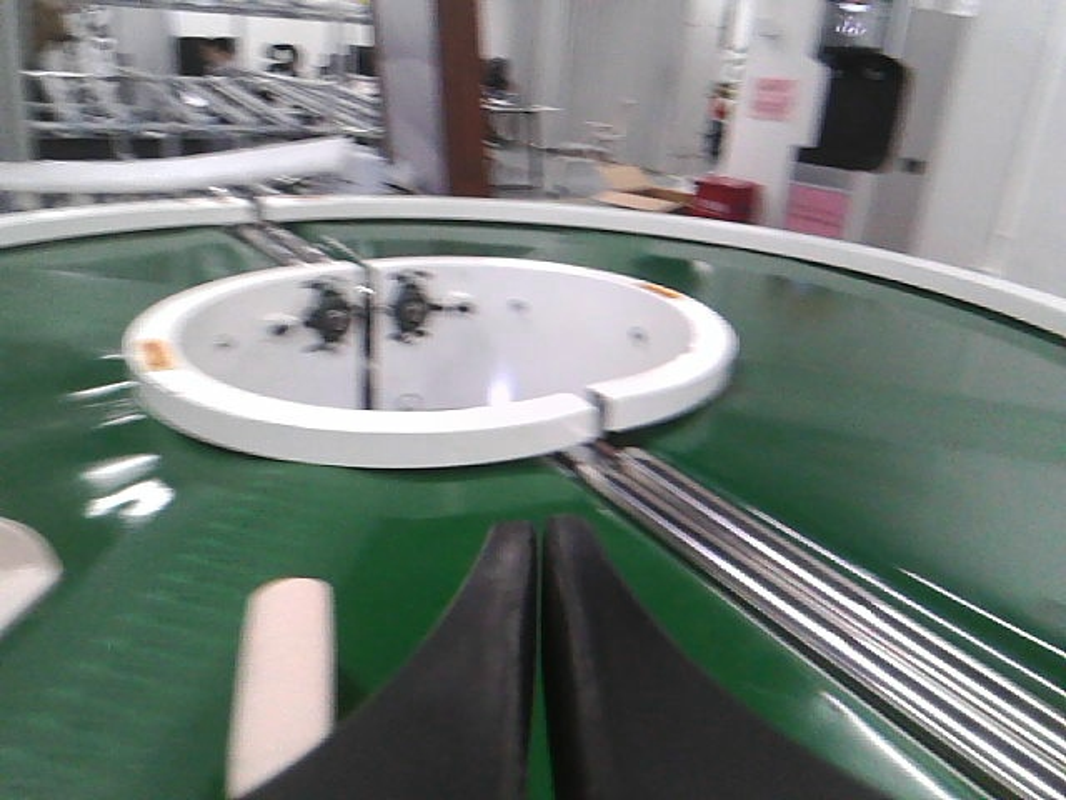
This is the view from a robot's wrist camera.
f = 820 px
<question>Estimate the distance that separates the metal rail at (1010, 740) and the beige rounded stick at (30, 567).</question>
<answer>~56.4 cm</answer>
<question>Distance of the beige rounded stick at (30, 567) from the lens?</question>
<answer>Estimated at 50.7 cm.</answer>
